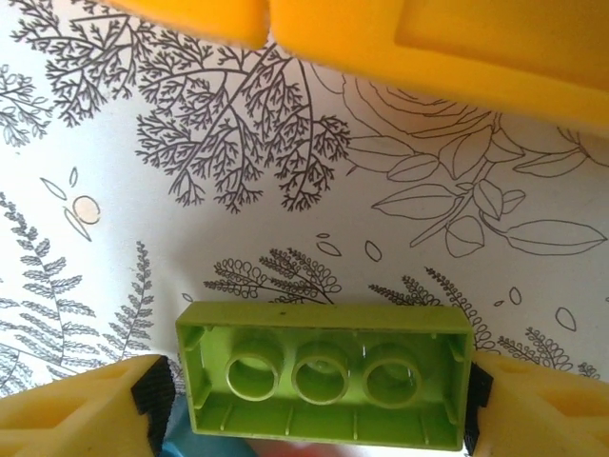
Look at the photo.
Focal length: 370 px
If the image were flipped only top to bottom, which side of the blue lego at x=190, y=442 would the lime green lego at x=323, y=370 be on, right or left? -> right
Going sideways from the right border of the picture to the lime green lego at x=323, y=370, would the path cross the blue lego at x=190, y=442's horizontal position? -> no
